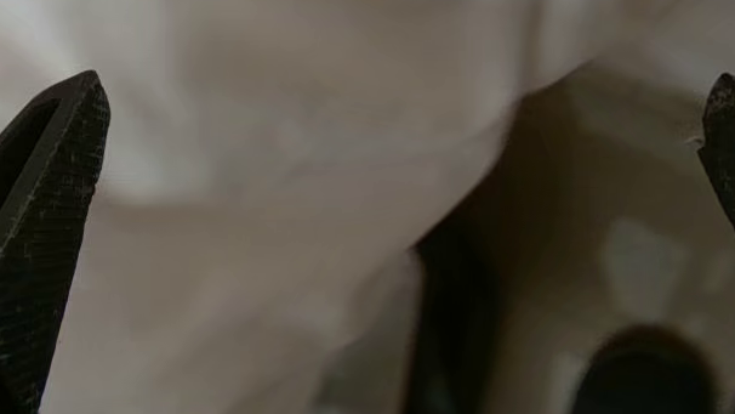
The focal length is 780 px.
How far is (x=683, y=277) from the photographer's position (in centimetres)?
73.9

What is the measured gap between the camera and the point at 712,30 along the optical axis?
0.602 ft

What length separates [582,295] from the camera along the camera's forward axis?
79.1cm

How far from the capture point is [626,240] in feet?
2.490
